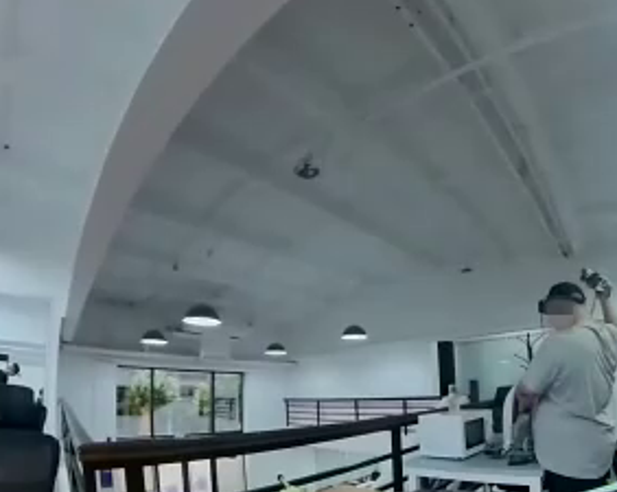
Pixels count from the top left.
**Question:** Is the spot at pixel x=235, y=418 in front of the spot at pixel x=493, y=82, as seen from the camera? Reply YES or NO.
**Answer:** NO

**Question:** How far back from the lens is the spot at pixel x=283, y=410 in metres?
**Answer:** 7.70 metres

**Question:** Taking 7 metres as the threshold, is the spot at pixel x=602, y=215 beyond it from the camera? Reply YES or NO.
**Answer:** NO

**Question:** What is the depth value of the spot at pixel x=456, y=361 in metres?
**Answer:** 6.42 metres

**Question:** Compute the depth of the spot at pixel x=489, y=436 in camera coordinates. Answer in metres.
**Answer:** 1.62 metres

